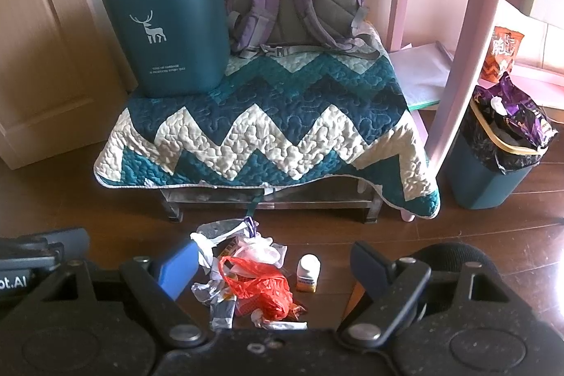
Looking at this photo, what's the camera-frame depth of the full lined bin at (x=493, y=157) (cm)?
From where the picture was taken, the full lined bin at (x=493, y=157) is about 59.7 cm away.
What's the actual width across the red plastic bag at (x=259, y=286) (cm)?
The real-world width of the red plastic bag at (x=259, y=286) is close to 15.1 cm.
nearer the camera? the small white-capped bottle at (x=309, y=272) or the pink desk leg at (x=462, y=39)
Between the small white-capped bottle at (x=309, y=272) and the pink desk leg at (x=462, y=39), the lens is nearest to the pink desk leg.
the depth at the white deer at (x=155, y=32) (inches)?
The range from the camera to the white deer at (x=155, y=32) is 18.2 in.
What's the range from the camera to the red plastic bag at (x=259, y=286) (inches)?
The estimated depth of the red plastic bag at (x=259, y=286) from the camera is 24.6 in.
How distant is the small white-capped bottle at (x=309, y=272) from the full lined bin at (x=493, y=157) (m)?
From the full lined bin at (x=493, y=157) to the small white-capped bottle at (x=309, y=272) it is 0.519 m.
